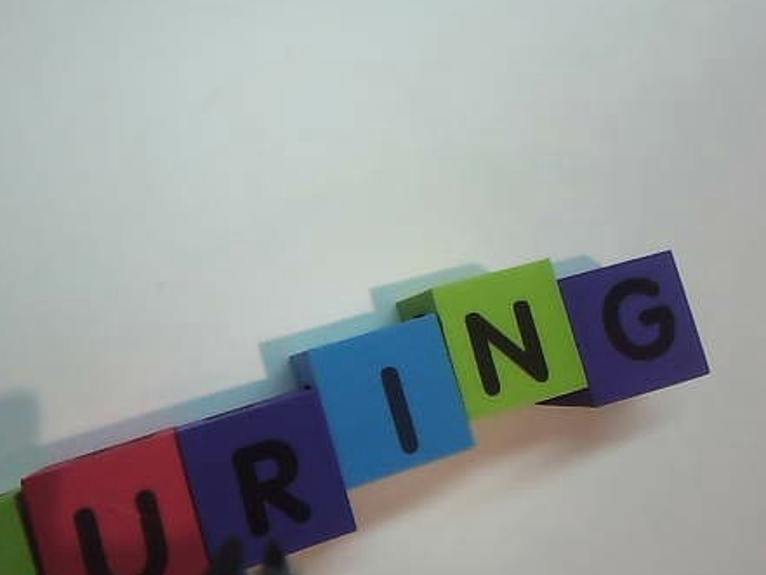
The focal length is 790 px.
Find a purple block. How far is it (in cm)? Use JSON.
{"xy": [261, 461], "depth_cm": 27.0}
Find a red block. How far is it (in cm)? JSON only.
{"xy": [113, 515], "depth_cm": 25.9}
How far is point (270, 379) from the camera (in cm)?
32.5
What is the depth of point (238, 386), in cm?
32.2
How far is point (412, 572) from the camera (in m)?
0.322
